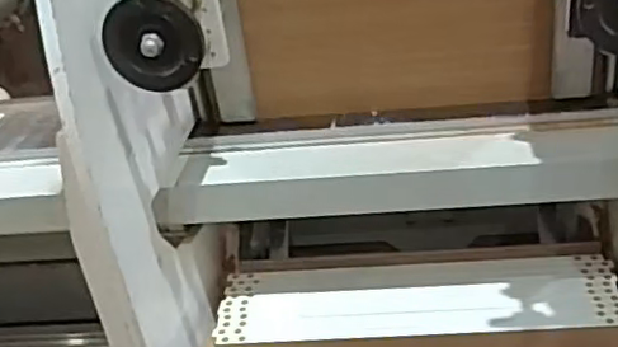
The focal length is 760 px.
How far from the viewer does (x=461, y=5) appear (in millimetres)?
797

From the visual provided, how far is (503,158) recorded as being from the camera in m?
0.743

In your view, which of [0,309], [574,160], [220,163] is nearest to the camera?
[574,160]

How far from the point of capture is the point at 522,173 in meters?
0.763

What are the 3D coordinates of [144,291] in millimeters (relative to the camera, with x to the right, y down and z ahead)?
(-146, 106, 682)

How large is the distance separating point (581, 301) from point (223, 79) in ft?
1.457

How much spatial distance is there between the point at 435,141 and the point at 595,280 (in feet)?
0.743

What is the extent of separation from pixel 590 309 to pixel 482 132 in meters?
0.212

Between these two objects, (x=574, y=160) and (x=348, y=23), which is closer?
(x=574, y=160)

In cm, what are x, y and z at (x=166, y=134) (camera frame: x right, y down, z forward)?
(-14.0, -3.8, 77.0)

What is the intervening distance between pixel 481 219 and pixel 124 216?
563 mm

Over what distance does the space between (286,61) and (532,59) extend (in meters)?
0.261

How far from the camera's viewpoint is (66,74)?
57.3 centimetres

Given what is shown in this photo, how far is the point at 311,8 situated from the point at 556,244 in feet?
1.264

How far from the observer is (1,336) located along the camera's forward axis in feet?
3.569

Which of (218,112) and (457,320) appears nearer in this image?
(457,320)

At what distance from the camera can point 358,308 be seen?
80.6 centimetres

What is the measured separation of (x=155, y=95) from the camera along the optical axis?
74.8 centimetres

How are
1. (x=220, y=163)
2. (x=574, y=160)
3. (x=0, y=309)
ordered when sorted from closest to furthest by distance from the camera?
1. (x=574, y=160)
2. (x=220, y=163)
3. (x=0, y=309)

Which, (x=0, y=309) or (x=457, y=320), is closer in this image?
(x=457, y=320)

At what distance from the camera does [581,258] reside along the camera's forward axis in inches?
32.43

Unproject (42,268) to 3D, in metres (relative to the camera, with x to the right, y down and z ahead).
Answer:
(-0.428, 0.155, 1.246)

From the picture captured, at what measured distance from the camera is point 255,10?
0.814 m
